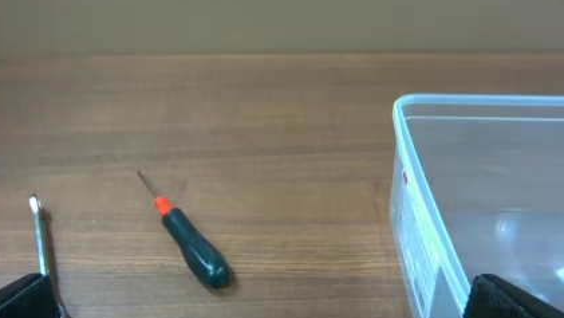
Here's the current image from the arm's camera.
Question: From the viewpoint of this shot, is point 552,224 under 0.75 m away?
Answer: yes

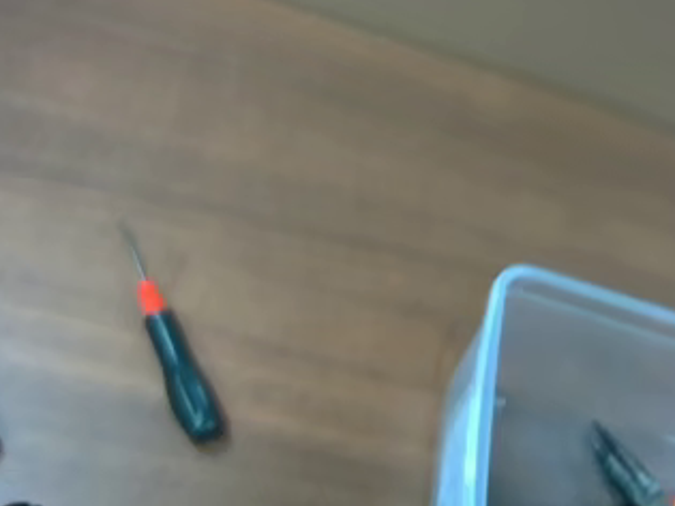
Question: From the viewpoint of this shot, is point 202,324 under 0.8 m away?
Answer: yes

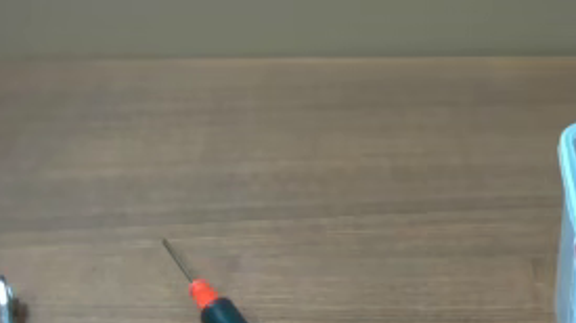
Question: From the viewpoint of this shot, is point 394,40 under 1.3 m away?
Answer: yes

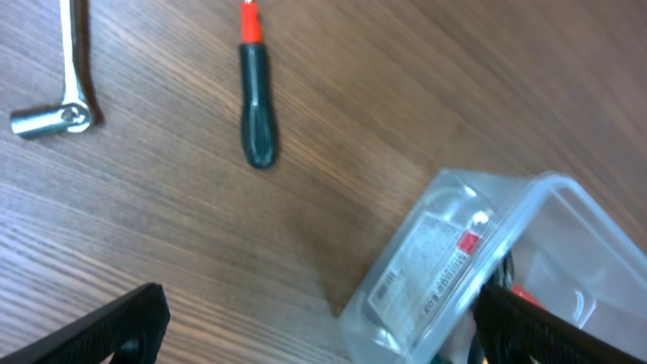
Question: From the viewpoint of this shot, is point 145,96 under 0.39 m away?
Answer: yes

